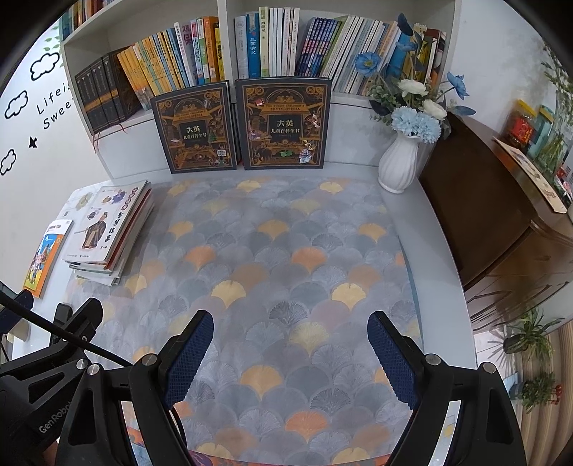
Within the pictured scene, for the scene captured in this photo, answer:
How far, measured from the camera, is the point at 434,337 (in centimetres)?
29.4

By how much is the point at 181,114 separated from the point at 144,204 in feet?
0.730

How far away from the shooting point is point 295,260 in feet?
1.205

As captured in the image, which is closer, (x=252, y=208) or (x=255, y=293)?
(x=255, y=293)

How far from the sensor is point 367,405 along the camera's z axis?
0.792 feet

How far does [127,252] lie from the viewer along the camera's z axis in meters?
0.351

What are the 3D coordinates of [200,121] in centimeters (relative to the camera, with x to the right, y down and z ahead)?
(-20.1, -30.0, 40.5)

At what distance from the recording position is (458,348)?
278mm

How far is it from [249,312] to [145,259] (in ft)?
0.780

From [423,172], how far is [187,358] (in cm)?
64.9

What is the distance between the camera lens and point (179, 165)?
1.638 ft

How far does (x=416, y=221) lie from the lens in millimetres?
431

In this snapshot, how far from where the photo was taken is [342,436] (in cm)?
21.7

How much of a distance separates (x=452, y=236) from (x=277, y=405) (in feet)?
1.546

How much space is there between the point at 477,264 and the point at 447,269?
69mm

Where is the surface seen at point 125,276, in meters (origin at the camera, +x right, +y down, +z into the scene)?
(-0.320, 0.043, 0.342)

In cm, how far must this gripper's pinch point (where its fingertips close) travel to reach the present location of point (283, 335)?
18.8

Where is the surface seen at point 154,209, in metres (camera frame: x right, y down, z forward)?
(-0.316, -0.104, 0.442)

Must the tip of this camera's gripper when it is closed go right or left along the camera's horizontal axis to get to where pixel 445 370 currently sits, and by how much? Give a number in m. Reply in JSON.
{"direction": "right", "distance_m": 0.057}

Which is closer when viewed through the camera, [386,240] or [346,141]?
[386,240]

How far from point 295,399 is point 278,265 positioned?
0.209 m

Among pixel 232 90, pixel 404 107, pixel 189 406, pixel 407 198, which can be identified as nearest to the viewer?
pixel 189 406

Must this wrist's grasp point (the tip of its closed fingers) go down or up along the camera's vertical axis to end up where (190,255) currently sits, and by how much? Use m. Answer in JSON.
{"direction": "up", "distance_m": 0.034}

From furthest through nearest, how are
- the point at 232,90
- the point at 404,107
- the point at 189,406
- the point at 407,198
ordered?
the point at 407,198, the point at 232,90, the point at 404,107, the point at 189,406

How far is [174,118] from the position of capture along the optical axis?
0.389 metres

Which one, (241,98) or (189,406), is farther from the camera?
(241,98)

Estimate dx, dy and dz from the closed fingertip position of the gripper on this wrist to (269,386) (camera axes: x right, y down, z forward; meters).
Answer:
(-0.028, 0.142, 0.131)
